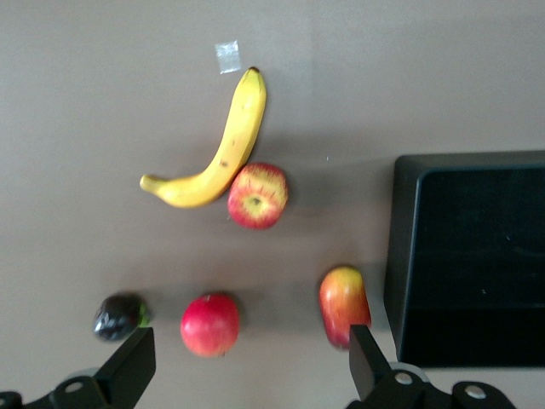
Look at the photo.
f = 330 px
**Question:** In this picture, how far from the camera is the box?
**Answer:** approx. 37.2cm

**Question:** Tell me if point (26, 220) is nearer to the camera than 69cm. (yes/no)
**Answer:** yes

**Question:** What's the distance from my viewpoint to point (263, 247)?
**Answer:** approx. 44.0cm

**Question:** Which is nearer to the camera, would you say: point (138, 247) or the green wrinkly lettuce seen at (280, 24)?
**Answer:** The camera can't see the green wrinkly lettuce from here.

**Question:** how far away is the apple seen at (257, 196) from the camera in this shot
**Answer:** approx. 35.3cm

